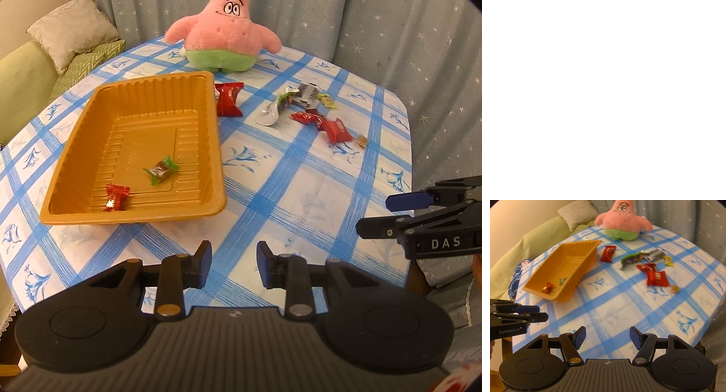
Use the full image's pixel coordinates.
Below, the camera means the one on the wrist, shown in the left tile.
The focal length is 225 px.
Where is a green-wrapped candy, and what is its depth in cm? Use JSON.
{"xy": [161, 169], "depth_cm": 28.2}
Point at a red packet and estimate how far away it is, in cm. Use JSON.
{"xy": [229, 99], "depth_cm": 34.9}
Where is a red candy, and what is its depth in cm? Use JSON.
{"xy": [116, 197], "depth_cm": 25.1}
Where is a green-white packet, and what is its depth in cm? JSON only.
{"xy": [275, 109], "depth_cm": 34.8}
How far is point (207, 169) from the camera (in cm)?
24.5
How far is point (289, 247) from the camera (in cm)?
24.8
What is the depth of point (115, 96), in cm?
33.3
